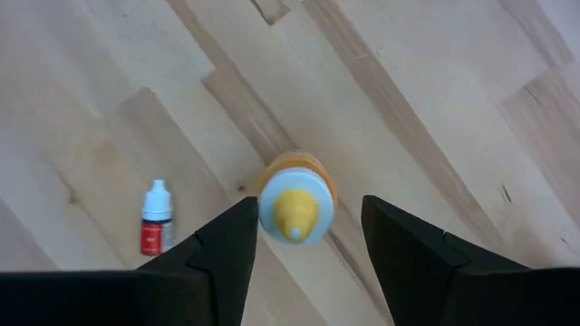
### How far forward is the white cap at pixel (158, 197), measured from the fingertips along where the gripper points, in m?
0.074 meters

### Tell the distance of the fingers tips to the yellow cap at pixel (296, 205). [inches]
0.6 inches

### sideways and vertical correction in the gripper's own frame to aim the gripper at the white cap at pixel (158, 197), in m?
left: 0.095 meters, down: 0.033 meters

